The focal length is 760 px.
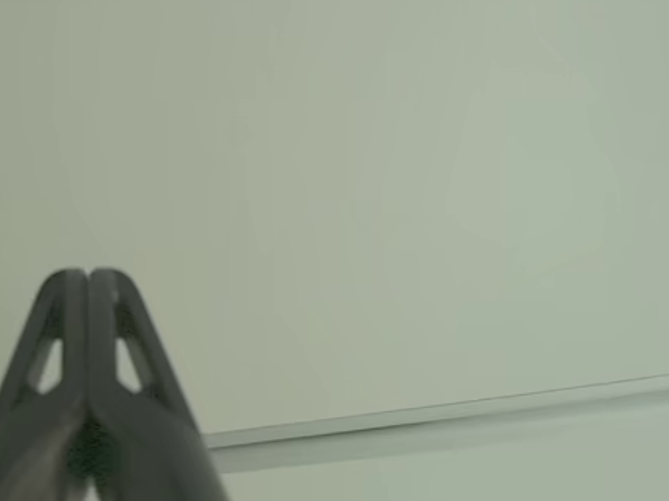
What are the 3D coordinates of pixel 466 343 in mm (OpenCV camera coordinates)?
(133, 99, 887)

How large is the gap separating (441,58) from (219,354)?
1.207ft

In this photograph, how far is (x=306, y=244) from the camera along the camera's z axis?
2.502 ft

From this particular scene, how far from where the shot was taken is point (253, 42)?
633 millimetres

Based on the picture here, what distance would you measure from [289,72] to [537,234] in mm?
310

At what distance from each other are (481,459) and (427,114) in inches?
19.01

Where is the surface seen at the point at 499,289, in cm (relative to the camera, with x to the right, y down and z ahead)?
(15.8, 3.9, 85.1)

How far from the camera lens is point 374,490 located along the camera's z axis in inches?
39.59

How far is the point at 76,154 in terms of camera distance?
64.5 centimetres

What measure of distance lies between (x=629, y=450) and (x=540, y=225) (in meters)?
0.378

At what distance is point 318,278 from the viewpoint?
79.1 cm

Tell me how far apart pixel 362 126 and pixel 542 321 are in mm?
321

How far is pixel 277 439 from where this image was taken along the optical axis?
923 millimetres

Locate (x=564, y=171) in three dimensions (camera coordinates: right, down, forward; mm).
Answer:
(201, -73, 783)

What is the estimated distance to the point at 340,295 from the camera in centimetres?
81.0

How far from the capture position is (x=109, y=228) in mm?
697

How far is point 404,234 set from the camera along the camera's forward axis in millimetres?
783
